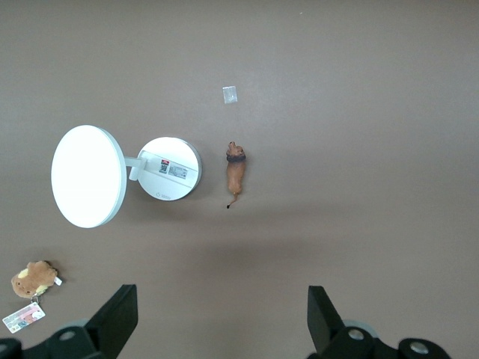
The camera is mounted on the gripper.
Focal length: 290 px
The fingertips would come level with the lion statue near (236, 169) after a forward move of 0.350 m.
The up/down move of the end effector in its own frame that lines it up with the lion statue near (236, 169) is 0.055 m up.
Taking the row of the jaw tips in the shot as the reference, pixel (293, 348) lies below it.
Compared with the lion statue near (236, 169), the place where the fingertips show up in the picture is lower.
